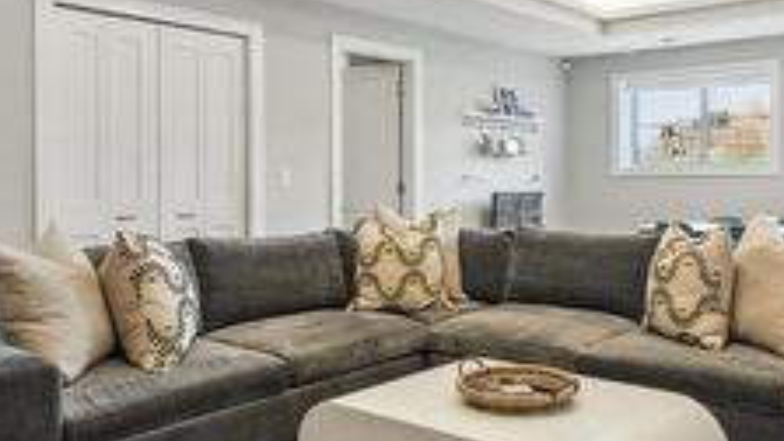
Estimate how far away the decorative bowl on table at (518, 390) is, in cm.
229.9
